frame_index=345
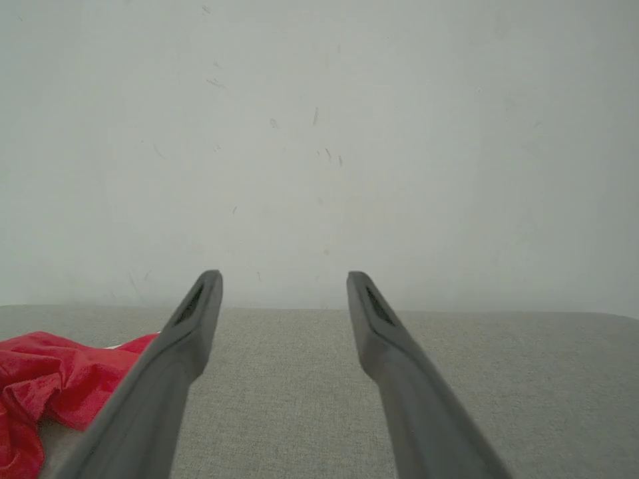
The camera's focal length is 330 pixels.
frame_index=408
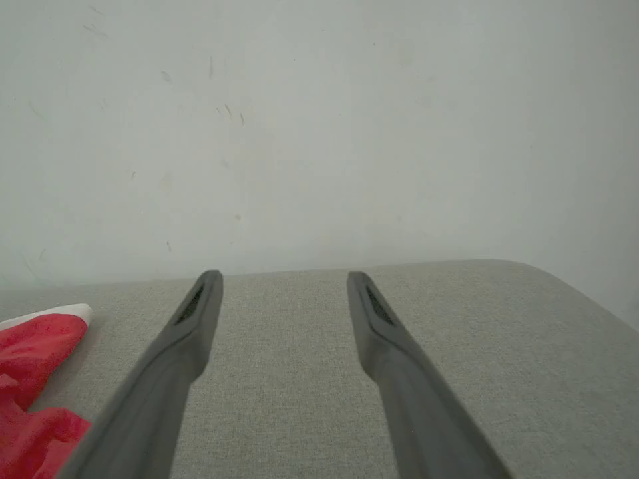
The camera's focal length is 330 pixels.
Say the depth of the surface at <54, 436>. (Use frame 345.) roughly 251 millimetres
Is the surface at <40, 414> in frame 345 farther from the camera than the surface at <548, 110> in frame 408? no
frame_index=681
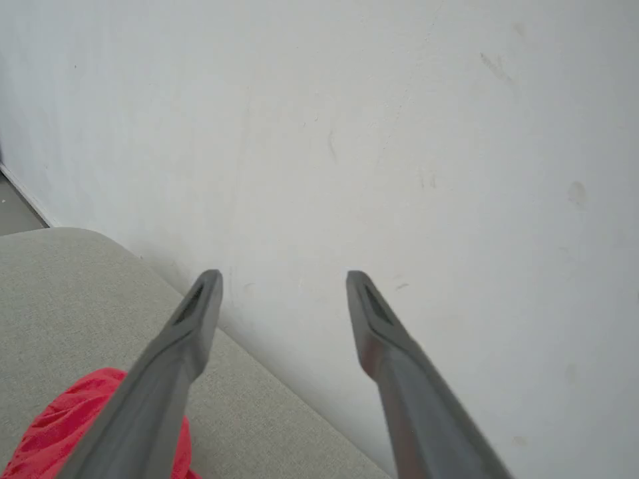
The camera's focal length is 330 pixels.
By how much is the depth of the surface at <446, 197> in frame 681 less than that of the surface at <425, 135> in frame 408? 230 millimetres
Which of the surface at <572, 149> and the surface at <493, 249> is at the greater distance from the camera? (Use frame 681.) the surface at <493, 249>
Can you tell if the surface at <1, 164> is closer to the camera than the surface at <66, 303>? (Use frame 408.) no
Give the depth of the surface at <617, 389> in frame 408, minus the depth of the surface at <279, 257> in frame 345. -310 millimetres
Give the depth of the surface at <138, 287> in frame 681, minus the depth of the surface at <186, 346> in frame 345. 331 millimetres
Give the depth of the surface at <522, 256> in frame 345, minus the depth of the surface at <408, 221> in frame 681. 238 millimetres
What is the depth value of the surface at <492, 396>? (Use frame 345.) roughly 305 millimetres
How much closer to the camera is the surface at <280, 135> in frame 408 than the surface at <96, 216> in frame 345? 90 millimetres
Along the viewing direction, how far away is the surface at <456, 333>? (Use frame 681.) roughly 308 millimetres
